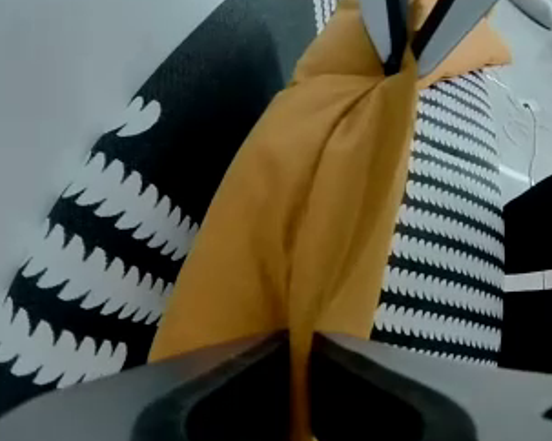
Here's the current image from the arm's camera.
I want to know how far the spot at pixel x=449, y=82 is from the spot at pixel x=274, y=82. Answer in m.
0.63 meters

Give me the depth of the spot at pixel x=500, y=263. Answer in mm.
494 millimeters

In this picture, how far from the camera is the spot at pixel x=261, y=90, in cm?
33 centimeters

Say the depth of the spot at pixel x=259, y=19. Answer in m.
0.30 meters

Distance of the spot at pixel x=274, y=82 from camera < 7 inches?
no

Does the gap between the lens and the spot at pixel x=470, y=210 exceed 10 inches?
yes

